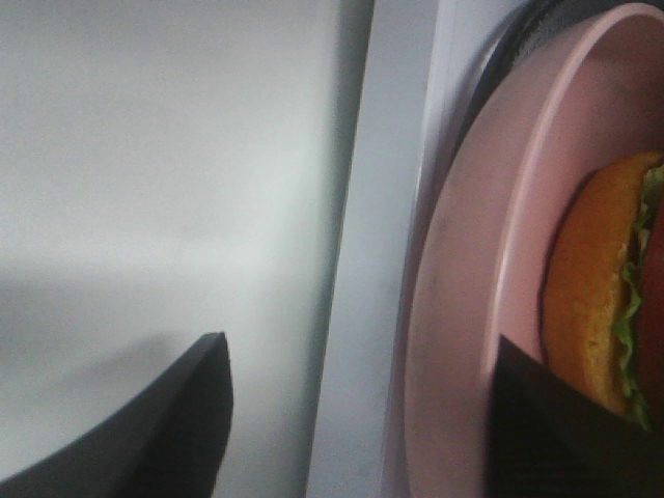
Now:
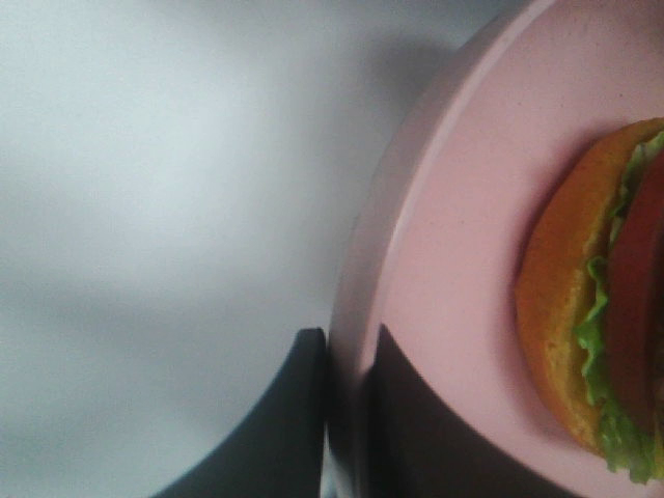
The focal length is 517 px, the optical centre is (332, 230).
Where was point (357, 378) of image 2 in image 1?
on the gripper
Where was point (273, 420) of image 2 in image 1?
on the gripper
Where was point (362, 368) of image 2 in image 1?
on the gripper
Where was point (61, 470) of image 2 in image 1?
out of view
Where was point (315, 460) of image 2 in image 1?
on the gripper
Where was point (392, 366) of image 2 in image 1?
on the gripper
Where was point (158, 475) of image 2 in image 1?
out of view
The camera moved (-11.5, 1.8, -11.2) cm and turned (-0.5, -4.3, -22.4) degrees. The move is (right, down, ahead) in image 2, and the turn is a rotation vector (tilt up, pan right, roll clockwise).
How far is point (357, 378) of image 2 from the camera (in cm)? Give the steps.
Match in image 1: it moves with the camera, so can't triangulate
Estimated depth ≈ 9.4 cm
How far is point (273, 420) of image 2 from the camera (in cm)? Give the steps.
Match in image 1: it moves with the camera, so can't triangulate
Estimated depth ≈ 7.9 cm
